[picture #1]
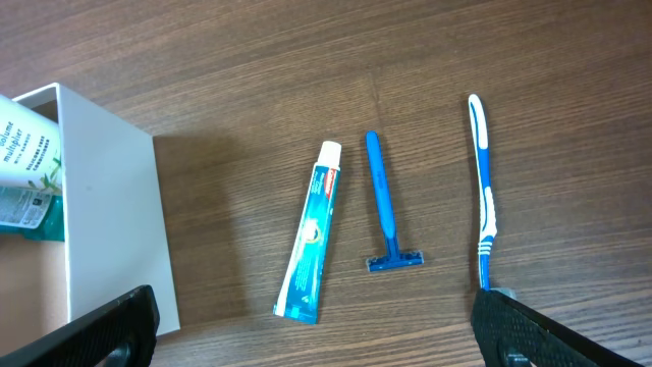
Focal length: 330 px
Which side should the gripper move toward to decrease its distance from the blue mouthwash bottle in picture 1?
left
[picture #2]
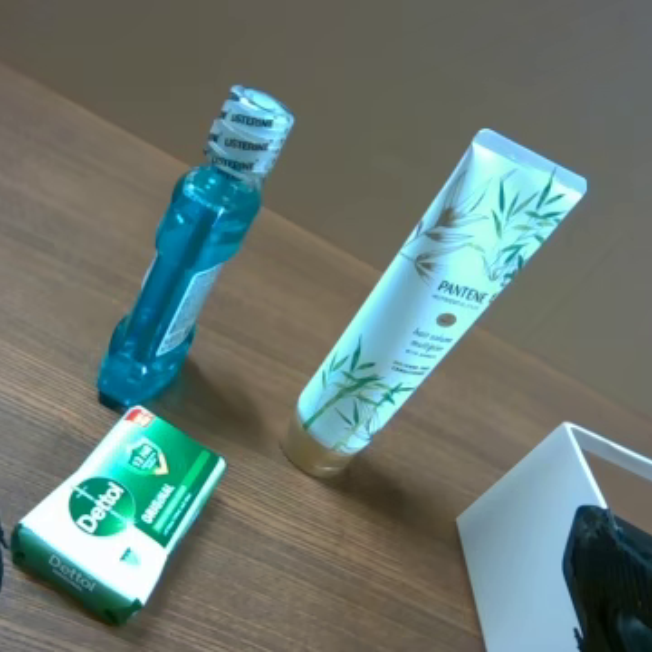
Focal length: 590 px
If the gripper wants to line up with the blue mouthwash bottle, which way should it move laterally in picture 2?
left
